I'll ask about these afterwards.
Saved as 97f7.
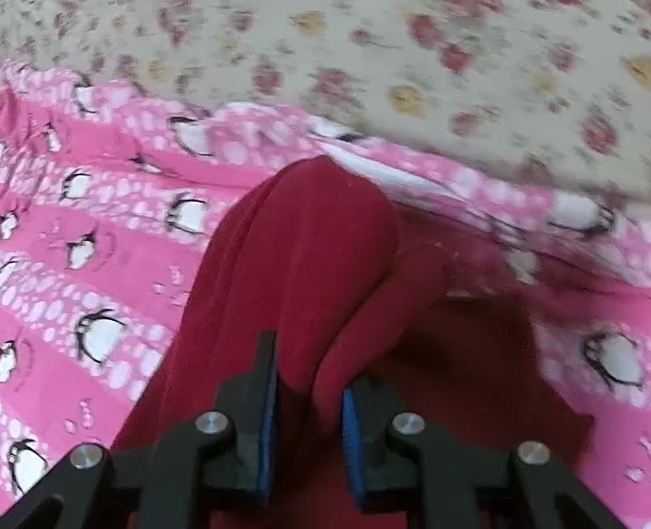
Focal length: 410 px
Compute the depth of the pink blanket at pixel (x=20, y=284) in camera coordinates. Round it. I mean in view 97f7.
34 centimetres
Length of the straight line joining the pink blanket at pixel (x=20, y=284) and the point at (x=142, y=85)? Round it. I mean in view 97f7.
25 centimetres
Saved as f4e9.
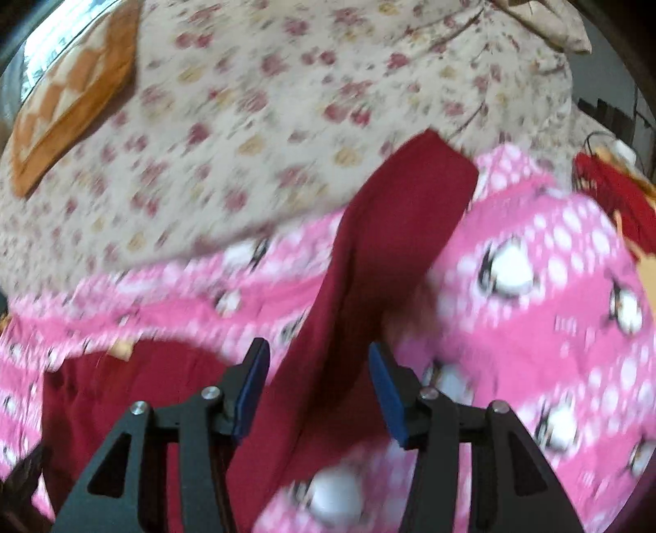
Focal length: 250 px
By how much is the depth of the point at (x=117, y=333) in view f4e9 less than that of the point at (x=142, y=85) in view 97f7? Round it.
11 centimetres
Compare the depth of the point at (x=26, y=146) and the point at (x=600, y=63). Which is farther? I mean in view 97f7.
The point at (x=26, y=146)
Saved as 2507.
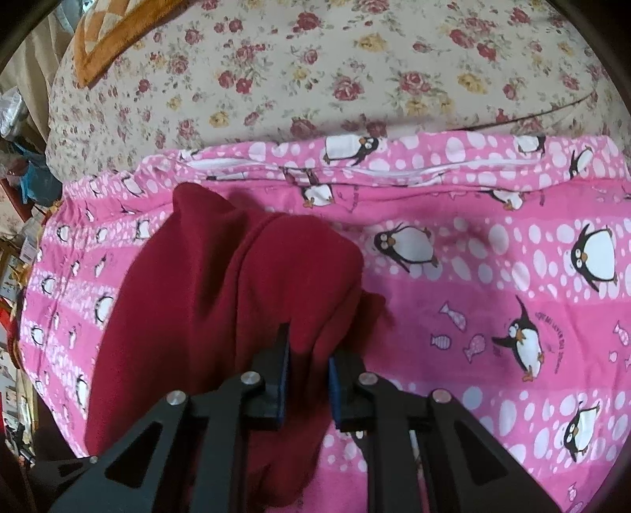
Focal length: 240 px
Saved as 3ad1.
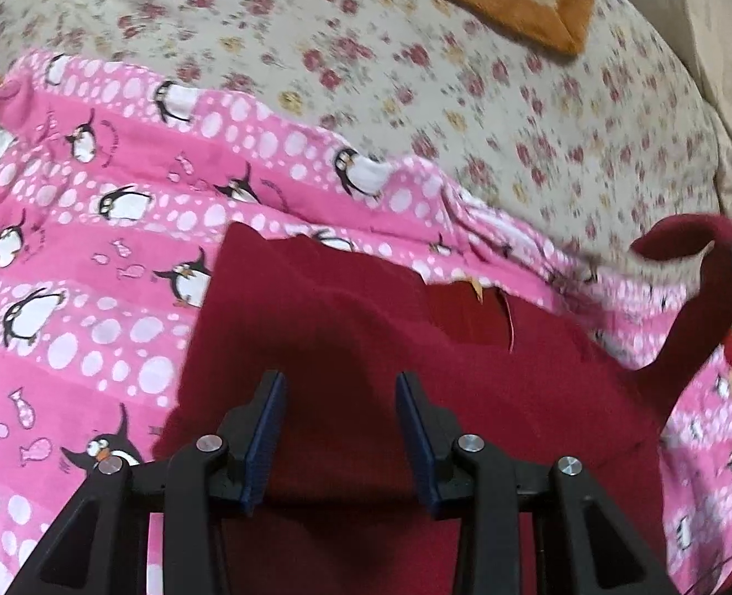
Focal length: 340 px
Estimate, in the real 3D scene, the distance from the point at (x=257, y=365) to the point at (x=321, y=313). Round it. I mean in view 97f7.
2 centimetres
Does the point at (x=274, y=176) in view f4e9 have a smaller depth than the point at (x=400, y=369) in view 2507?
No
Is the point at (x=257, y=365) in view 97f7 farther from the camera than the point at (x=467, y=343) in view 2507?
No
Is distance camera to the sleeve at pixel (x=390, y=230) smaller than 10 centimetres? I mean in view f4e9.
No
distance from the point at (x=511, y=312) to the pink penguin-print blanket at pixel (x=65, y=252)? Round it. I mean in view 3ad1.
38 centimetres
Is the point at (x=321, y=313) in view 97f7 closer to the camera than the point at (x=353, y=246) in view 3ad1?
Yes
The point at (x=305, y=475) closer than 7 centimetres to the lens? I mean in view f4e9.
No
